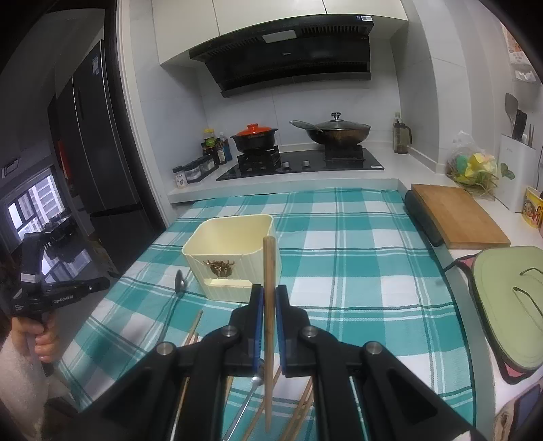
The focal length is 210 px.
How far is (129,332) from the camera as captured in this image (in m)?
0.349

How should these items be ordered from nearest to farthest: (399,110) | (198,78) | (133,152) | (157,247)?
1. (157,247)
2. (133,152)
3. (399,110)
4. (198,78)

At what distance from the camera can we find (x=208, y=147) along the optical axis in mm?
1184

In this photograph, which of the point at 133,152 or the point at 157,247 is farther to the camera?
the point at 133,152

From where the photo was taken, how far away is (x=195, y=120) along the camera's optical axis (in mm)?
1106

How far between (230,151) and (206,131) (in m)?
0.220

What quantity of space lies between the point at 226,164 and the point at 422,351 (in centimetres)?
129.8

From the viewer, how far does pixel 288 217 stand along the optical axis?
63.8 centimetres

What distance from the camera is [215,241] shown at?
1.500ft

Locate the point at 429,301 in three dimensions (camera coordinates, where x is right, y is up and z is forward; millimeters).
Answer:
(301, -124, 287)

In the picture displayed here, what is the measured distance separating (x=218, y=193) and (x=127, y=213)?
63.0cm

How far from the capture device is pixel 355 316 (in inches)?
12.37

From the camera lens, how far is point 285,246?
0.523m

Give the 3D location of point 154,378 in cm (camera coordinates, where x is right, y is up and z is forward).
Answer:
(-3.3, -4.2, 4.4)

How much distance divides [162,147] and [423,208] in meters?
1.091

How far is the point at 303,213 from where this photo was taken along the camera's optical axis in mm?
642

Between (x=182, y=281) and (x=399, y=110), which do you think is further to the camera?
(x=399, y=110)

